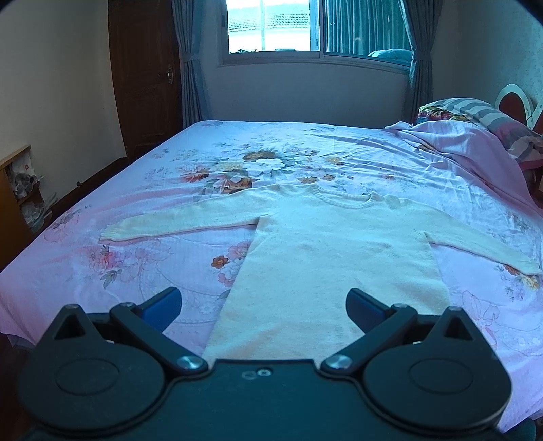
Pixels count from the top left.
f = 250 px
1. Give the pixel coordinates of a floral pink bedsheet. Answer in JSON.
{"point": [163, 257]}
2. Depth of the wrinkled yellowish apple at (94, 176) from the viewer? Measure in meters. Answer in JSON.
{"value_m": null}
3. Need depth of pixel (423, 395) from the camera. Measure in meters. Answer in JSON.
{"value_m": 0.042}
